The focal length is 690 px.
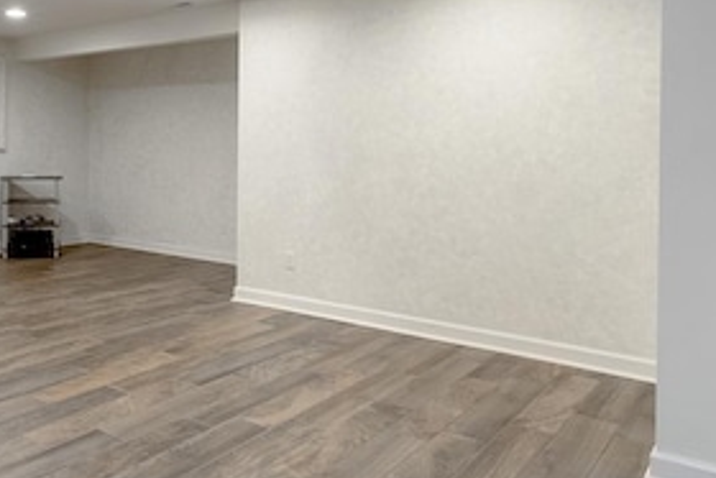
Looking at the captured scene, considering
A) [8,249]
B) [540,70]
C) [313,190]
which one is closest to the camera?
[540,70]

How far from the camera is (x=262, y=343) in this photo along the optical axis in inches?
190

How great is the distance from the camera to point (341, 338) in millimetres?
5121

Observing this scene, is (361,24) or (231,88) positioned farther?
(231,88)

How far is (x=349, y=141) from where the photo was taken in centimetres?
544

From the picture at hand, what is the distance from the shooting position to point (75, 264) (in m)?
7.49

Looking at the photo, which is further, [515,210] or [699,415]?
[515,210]

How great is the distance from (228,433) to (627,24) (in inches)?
130

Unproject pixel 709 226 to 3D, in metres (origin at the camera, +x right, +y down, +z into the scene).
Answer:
(1.26, -0.08, 3.04)

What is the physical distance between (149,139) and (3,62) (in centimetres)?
207

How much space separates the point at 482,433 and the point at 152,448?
61.1 inches

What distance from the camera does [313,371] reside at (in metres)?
4.33

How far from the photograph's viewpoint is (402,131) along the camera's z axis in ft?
17.2

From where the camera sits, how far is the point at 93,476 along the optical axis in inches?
109

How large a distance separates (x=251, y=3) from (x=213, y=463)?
3.98 metres

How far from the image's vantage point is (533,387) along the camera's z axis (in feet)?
14.4

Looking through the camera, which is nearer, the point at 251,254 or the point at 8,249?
the point at 251,254

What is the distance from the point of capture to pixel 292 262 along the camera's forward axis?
5808mm

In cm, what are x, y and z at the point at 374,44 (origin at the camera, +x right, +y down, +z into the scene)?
(10, -147, 525)

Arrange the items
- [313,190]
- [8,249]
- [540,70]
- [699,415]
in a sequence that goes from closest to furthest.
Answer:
[699,415], [540,70], [313,190], [8,249]

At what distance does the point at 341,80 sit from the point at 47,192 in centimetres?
500

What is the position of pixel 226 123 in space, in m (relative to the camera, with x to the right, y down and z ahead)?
(-1.56, -1.35, 7.94)

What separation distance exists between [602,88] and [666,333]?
1969mm
